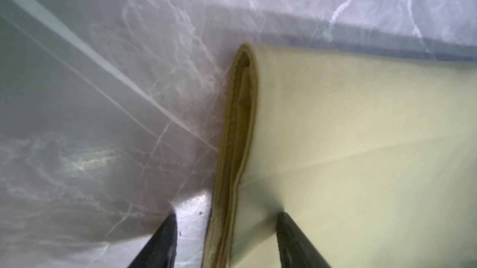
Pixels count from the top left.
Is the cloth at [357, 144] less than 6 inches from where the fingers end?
yes

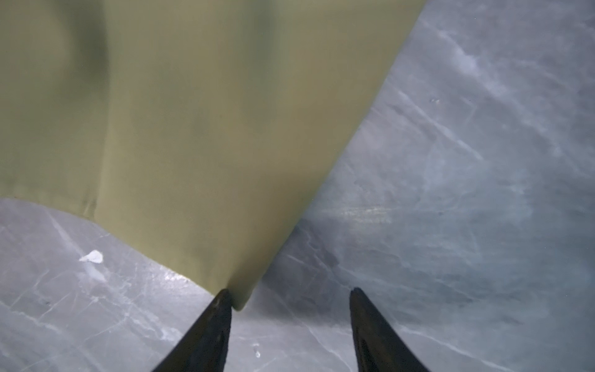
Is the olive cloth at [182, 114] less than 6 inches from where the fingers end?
yes

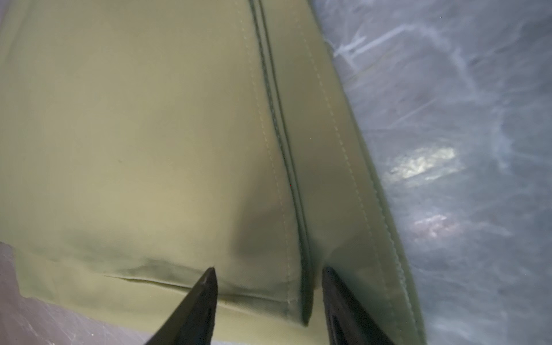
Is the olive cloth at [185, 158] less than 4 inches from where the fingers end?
yes

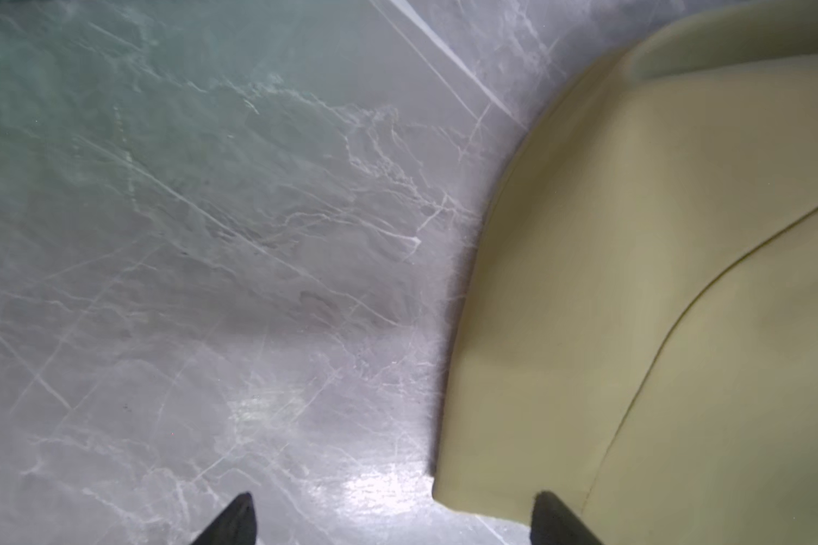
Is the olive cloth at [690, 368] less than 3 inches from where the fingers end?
no

